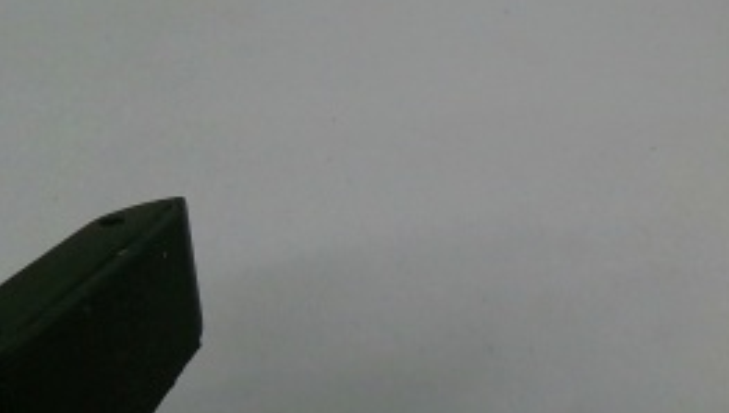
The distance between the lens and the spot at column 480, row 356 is fifteen centimetres.
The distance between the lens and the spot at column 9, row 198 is seventeen centimetres.
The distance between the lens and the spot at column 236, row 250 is sixteen centimetres.
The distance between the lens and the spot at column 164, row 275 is nine centimetres.
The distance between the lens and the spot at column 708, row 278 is seventeen centimetres.
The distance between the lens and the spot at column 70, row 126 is eighteen centimetres.
